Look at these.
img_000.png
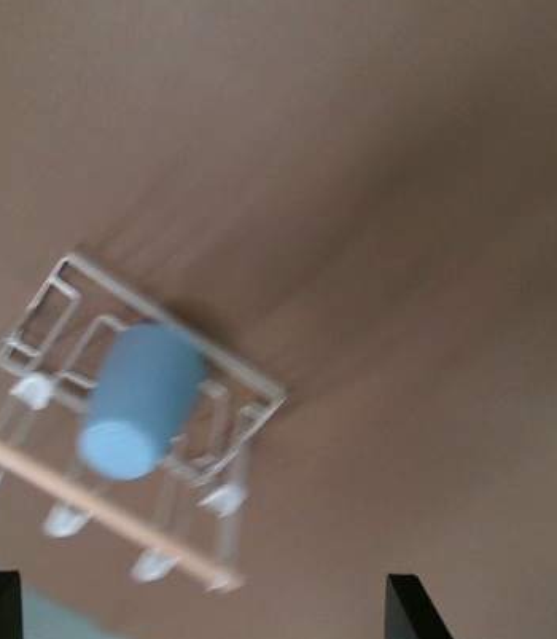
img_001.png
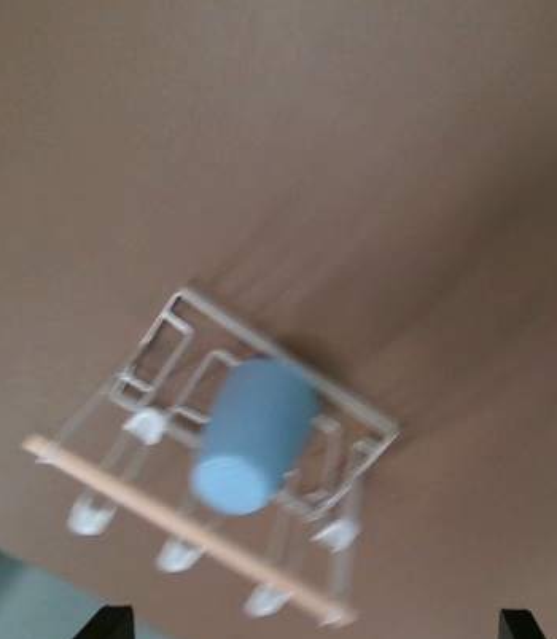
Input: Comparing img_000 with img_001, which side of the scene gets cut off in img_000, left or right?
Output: left
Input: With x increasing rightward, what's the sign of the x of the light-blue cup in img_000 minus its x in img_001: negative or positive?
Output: negative
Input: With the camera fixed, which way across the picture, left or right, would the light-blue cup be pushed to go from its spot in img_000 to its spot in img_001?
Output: right
